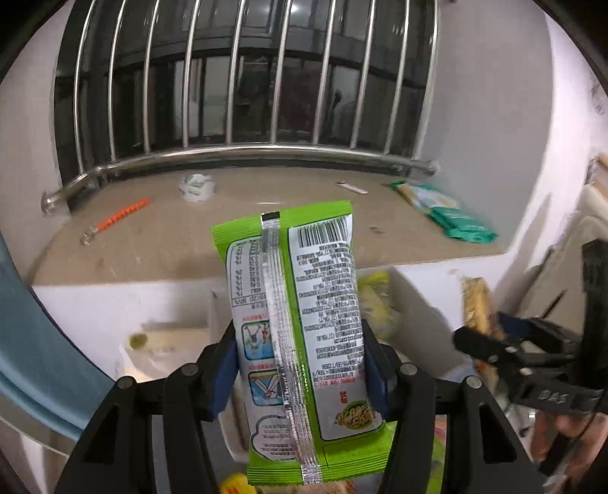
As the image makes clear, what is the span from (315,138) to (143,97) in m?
0.54

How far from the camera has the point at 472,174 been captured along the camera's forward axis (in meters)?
0.57

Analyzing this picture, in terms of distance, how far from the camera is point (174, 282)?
0.29m

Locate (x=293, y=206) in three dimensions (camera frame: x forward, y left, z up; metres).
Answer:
(0.502, 0.014, 0.125)

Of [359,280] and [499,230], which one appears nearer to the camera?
[359,280]

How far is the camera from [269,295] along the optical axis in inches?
3.93

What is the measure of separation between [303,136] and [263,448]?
0.73 metres

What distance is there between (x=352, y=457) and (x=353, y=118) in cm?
76.5

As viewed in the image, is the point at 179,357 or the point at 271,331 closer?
the point at 271,331

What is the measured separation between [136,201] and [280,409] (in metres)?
0.60

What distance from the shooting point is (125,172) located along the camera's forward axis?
2.039 feet

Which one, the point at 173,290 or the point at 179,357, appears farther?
the point at 173,290

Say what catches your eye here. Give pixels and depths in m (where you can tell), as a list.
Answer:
- window ledge (184, 237)
- green snack packet (294, 323): 0.095 m

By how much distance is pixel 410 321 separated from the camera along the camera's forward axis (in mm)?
331

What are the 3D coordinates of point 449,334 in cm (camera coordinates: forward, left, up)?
(25.4, -20.0, -9.5)

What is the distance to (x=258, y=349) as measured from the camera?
0.10 m

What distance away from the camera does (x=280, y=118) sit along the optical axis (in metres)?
0.59

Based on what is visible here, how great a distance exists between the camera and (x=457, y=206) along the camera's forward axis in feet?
2.01
